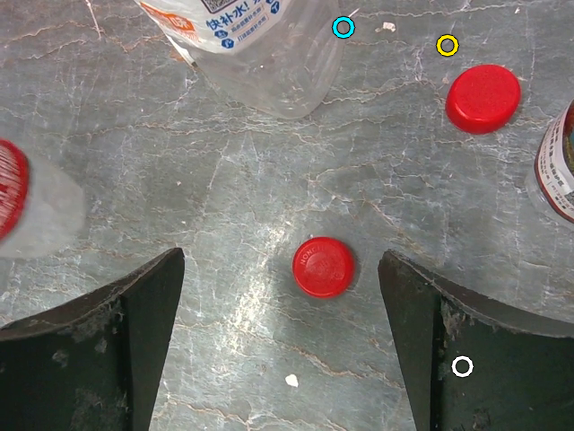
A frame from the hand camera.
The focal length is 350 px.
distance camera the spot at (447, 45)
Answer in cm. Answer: About 18.6 cm.
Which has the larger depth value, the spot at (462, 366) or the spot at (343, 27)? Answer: That's the spot at (343, 27).
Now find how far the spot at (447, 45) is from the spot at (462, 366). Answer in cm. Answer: 17.0 cm or so.
